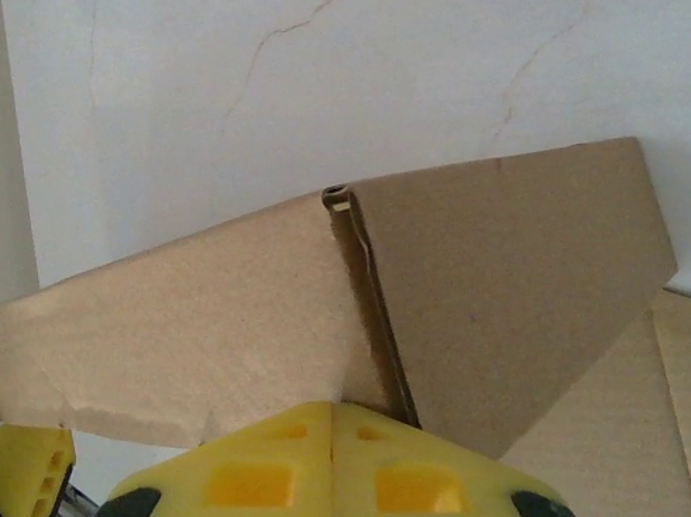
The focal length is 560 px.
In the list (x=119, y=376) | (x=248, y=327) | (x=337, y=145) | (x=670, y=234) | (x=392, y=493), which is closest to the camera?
(x=392, y=493)

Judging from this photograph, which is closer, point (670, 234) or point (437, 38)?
point (670, 234)

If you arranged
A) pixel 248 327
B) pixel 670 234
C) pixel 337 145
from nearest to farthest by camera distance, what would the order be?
1. pixel 248 327
2. pixel 670 234
3. pixel 337 145

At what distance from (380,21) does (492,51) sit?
0.061 metres

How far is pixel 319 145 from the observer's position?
0.297 meters

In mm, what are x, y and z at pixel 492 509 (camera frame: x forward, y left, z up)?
(62, -16, -27)

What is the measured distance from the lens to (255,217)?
0.098m

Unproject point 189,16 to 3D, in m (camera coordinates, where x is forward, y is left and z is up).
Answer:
(0.353, 0.102, 0.160)

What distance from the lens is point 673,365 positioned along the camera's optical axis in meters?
0.202

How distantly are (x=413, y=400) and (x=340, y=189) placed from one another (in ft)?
0.116

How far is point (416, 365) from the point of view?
91 mm

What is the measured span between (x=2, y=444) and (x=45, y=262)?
0.343 metres

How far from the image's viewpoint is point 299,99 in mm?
301

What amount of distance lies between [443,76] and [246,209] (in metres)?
0.157

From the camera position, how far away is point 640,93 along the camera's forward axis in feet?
0.636

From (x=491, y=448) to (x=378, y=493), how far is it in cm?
4.1

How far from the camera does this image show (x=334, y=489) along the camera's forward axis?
65 mm

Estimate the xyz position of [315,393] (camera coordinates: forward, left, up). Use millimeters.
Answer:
(98, 5, -24)

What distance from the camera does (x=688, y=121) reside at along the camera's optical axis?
186 mm

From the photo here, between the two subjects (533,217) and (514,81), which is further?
(514,81)

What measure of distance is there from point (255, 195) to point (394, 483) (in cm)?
28.1

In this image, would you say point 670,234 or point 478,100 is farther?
point 478,100

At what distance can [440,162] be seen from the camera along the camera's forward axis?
25.1cm
